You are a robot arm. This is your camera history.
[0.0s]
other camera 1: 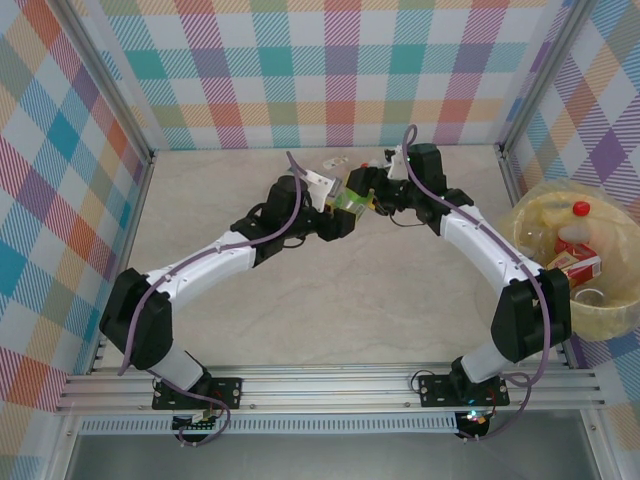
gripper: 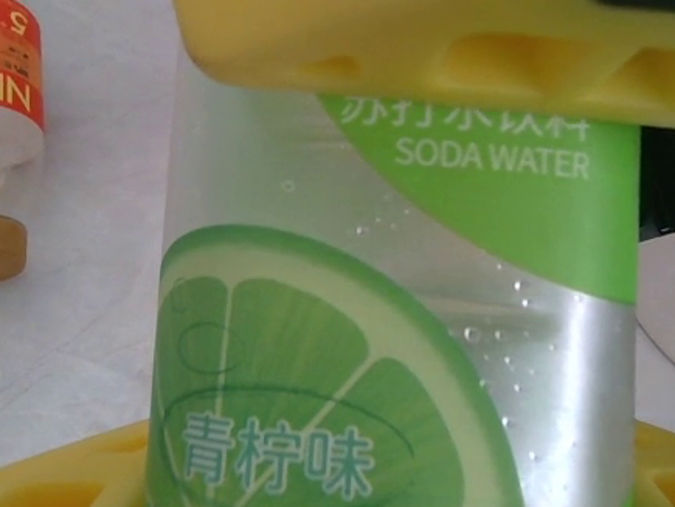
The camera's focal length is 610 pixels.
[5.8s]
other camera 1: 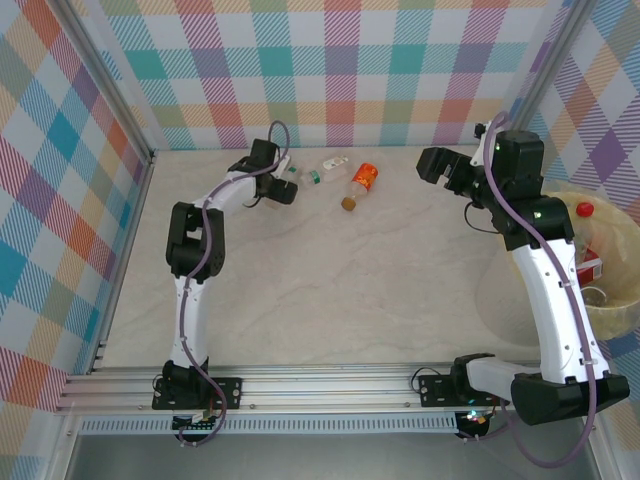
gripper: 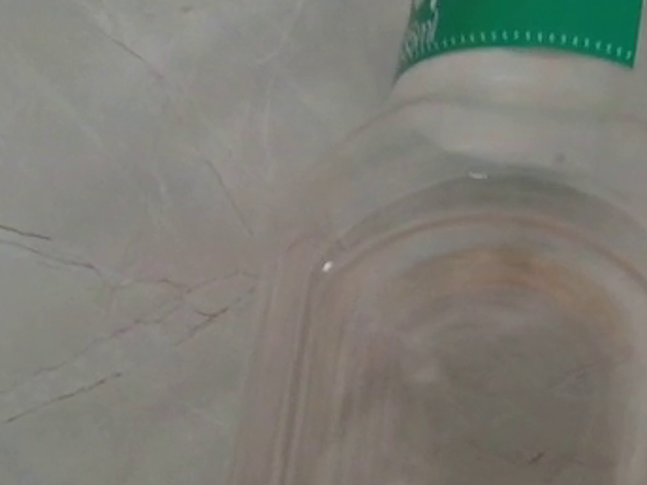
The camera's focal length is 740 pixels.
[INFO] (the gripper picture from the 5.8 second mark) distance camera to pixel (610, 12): 8.5 cm
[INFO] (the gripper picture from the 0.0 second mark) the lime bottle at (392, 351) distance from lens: 5.5 cm
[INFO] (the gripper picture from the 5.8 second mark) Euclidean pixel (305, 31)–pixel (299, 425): 7.4 cm
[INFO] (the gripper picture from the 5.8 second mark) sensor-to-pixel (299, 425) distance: 13.0 cm
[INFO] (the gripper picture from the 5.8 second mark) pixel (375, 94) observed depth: 14.0 cm
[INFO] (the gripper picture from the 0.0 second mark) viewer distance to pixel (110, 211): 34.9 cm
